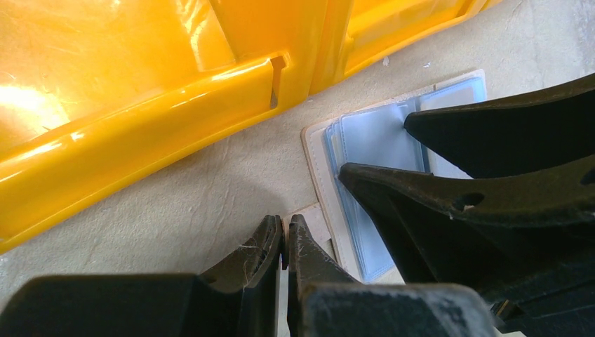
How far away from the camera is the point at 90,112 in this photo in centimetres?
11.2

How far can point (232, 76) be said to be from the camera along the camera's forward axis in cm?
9.4

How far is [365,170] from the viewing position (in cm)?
14.2

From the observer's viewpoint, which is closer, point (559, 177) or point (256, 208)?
point (559, 177)

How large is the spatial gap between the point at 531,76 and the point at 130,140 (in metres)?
0.314

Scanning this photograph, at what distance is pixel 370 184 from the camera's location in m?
0.139

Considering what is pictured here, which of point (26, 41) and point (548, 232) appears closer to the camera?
point (548, 232)

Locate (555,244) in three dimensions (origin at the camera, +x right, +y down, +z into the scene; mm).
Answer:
(63, 18, 74)

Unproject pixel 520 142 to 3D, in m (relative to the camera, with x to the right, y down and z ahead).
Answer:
(0.100, -0.013, 0.136)

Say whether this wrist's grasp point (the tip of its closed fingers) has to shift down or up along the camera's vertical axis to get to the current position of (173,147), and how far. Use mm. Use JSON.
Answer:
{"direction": "up", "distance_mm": 33}

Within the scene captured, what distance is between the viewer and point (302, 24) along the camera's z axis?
0.089 metres

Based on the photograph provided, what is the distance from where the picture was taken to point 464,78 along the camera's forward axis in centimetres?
21.7

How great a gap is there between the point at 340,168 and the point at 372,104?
47 mm

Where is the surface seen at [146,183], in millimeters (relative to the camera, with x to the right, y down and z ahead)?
(-64, 5, 125)

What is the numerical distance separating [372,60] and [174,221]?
113 millimetres

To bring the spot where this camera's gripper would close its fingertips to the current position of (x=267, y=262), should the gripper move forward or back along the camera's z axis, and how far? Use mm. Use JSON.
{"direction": "back", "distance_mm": 63}

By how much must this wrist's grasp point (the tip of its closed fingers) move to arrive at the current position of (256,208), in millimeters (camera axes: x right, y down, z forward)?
(-15, -7, 1)

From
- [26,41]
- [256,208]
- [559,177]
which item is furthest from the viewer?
[256,208]

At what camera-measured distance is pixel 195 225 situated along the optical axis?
13.5cm

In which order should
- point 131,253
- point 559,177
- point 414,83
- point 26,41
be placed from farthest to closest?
point 414,83 > point 131,253 > point 26,41 > point 559,177

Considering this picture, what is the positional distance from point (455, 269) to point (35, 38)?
0.171m

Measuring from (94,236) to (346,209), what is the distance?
0.122m

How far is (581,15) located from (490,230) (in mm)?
347

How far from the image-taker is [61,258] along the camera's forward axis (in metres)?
0.113

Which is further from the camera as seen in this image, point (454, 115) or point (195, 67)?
point (454, 115)

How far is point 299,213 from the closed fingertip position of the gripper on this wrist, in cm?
1.4

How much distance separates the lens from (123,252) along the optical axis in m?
0.123
